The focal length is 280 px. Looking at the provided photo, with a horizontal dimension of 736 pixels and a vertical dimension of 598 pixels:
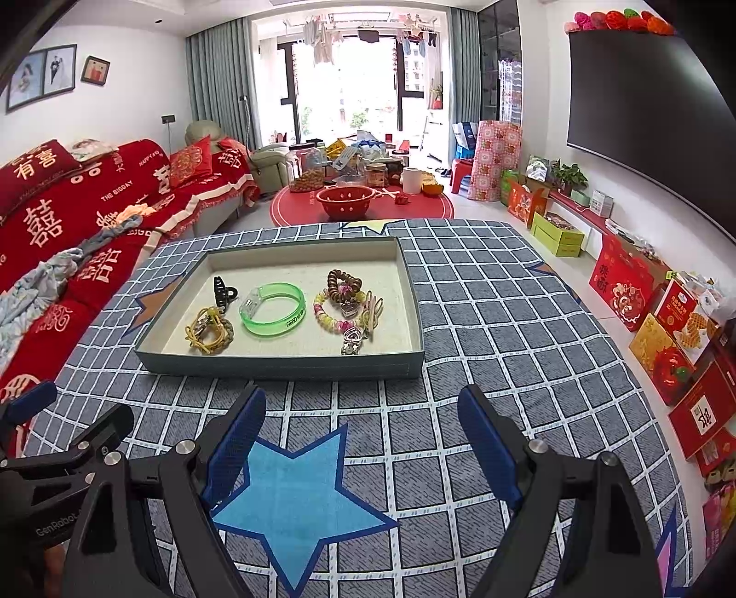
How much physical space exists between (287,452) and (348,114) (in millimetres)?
4793

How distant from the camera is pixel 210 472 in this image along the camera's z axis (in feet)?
0.20

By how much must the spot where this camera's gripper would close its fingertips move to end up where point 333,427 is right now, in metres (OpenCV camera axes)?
(-0.022, 0.051, 0.078)

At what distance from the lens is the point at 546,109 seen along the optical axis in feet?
5.32

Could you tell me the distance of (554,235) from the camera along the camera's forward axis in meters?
1.48

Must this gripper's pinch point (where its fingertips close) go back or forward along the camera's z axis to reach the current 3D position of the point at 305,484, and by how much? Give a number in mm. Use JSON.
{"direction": "forward", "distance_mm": 41}

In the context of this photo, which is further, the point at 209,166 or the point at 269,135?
the point at 269,135

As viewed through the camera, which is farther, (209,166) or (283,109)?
(283,109)

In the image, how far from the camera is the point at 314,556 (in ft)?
0.42

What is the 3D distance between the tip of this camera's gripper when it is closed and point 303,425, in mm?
105

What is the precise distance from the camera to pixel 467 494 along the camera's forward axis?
0.16 meters

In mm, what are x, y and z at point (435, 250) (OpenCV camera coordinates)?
(114, -98, 415)

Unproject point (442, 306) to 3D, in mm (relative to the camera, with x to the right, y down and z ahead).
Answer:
(93, -9, 311)

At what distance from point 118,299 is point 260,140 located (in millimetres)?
3228

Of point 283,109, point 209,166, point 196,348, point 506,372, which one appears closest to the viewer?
point 506,372

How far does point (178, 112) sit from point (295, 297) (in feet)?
11.05

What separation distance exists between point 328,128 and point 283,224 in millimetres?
4046

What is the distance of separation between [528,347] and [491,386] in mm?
73

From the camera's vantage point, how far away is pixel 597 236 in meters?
1.28

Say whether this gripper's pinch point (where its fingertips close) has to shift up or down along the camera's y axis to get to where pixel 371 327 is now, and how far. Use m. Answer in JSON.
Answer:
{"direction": "up", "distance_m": 0.024}

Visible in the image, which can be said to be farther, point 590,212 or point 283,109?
point 283,109

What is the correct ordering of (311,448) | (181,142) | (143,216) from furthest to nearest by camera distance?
(181,142) → (143,216) → (311,448)

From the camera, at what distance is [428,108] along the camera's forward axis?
3.53 meters

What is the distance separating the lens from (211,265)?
1.285ft

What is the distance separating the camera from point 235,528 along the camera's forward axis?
0.14 metres

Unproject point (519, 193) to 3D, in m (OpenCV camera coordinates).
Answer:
(1.286, -0.978, 1.886)

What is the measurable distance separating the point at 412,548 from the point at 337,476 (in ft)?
0.24
